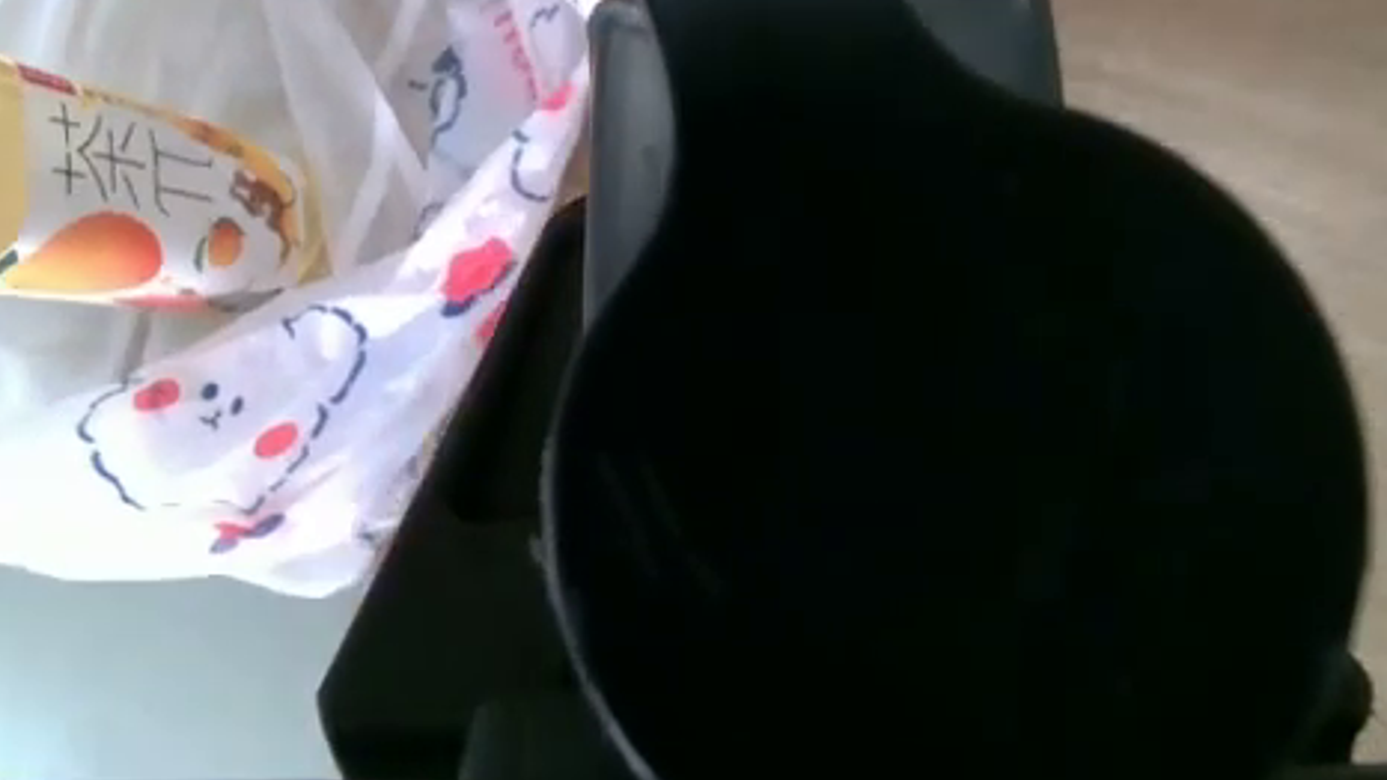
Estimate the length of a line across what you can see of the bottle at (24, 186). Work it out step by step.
Physical size ≈ 6.3 cm
Edge pixels: (16, 291), (35, 69)
Size in pixels = sqrt((35 - 16)^2 + (291 - 69)^2) = 223 px
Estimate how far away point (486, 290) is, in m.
0.302
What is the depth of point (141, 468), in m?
0.305
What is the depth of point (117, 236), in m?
0.290
